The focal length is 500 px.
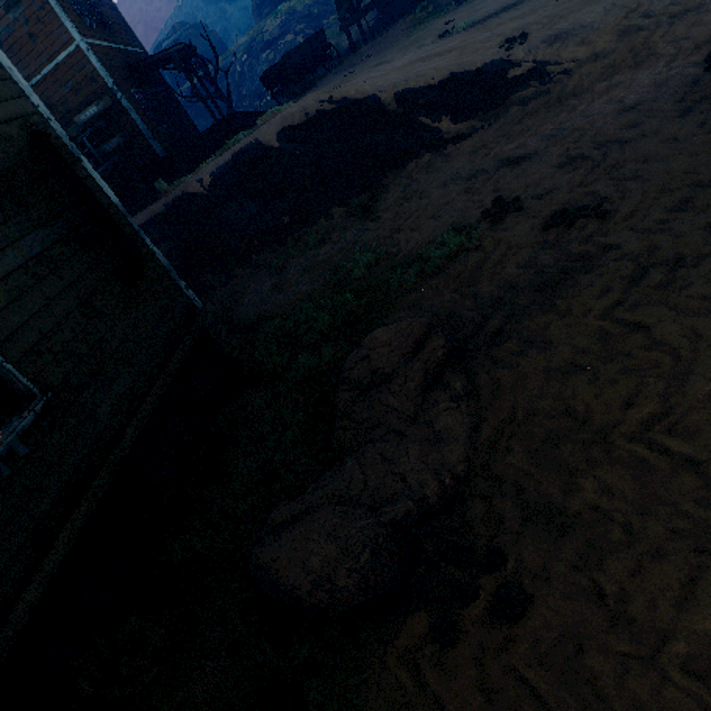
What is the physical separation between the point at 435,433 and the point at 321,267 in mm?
6019

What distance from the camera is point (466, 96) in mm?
11354

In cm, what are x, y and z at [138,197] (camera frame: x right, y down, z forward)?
(-815, -580, 1837)

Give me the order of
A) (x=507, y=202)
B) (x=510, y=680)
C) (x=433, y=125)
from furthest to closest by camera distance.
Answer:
1. (x=433, y=125)
2. (x=507, y=202)
3. (x=510, y=680)

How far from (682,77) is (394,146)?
17.9ft

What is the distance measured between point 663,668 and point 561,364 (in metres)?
2.33

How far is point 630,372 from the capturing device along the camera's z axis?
3.79 metres

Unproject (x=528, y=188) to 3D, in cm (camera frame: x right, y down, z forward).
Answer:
(238, -230, 741)

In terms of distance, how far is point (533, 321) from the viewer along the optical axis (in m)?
4.87

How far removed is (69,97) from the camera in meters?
16.6

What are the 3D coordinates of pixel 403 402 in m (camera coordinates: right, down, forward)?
(0.42, 0.44, 4.55)

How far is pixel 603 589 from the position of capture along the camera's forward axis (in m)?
2.67

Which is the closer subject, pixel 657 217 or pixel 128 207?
pixel 657 217

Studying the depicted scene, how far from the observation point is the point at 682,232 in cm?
482

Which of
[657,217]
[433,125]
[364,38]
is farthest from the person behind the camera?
[364,38]

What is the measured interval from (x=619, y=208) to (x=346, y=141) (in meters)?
7.88

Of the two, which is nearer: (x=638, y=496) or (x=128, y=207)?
(x=638, y=496)

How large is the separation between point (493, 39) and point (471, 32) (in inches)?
96.6

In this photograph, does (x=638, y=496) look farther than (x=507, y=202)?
No

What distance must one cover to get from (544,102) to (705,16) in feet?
8.02

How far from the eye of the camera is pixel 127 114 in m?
17.0

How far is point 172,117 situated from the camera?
21480 millimetres

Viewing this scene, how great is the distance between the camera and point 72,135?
50.3ft
